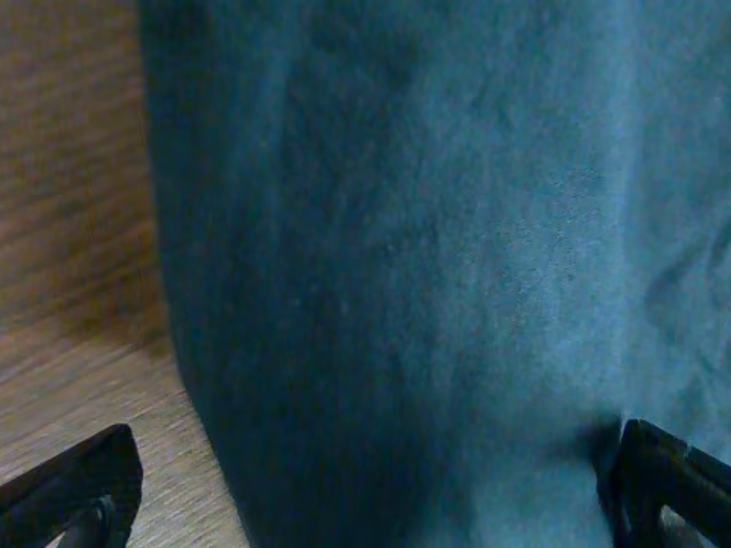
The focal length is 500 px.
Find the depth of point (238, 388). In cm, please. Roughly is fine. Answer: 13 cm
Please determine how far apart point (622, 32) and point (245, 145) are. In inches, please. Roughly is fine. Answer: 4 in
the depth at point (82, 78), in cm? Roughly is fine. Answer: 11 cm
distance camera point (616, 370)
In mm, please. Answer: 147 mm
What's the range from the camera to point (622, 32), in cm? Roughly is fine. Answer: 14 cm
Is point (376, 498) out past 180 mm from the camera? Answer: no
